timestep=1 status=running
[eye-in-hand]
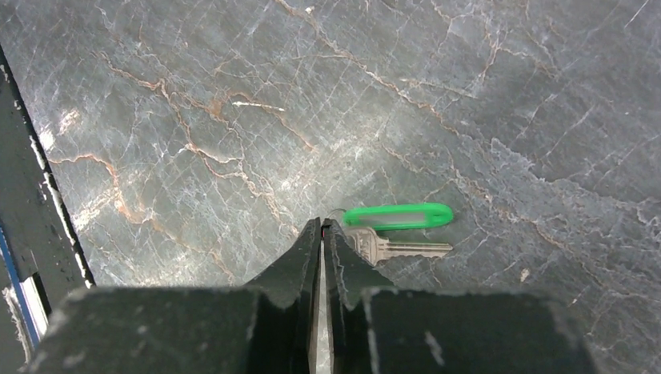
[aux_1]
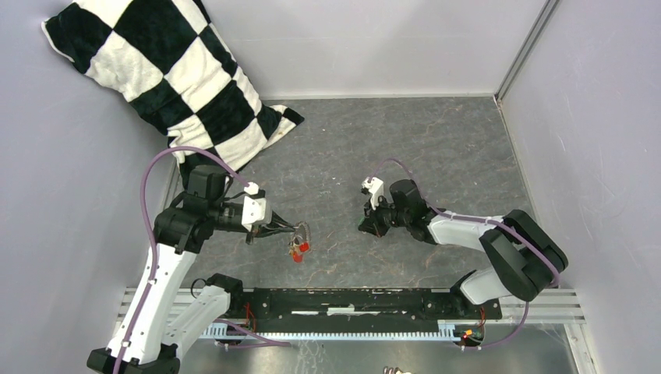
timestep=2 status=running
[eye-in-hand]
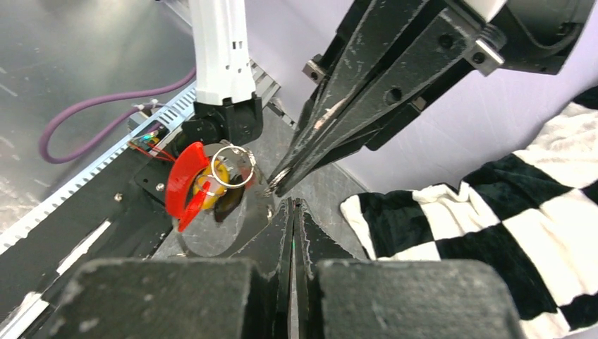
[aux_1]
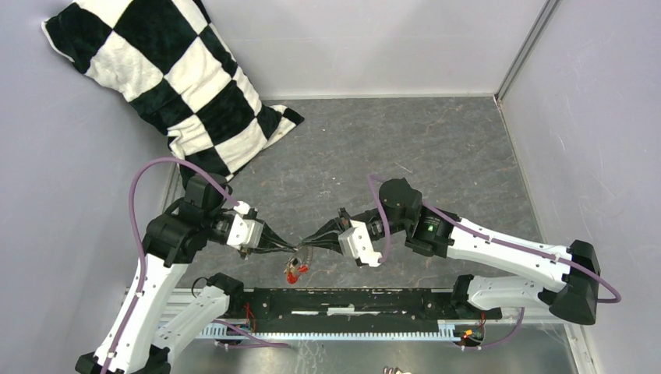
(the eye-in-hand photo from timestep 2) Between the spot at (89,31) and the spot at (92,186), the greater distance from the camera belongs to the spot at (89,31).
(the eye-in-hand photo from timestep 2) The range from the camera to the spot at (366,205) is 676 mm.
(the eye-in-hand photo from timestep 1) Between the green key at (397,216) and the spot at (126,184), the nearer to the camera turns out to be the green key at (397,216).
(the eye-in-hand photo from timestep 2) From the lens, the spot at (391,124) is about 196 mm away.
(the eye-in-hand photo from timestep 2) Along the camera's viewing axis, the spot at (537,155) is 570 mm out.
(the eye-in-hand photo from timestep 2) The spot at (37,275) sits 305 mm from the camera.
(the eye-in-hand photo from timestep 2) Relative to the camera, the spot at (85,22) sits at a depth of 470 mm.
